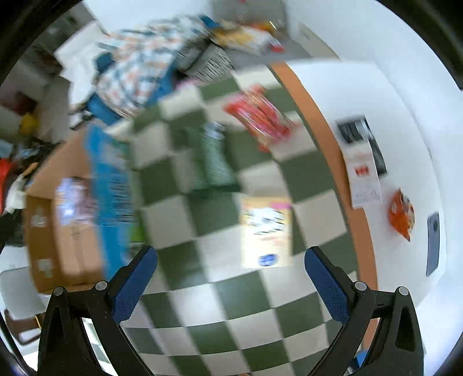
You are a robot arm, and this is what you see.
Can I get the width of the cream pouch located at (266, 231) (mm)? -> about 66 mm
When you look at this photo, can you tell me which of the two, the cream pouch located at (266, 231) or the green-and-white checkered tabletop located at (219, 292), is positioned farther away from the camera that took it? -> the green-and-white checkered tabletop
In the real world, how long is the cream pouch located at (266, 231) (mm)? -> about 93 mm
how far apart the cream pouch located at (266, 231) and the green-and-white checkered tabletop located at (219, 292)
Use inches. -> about 5.2 in
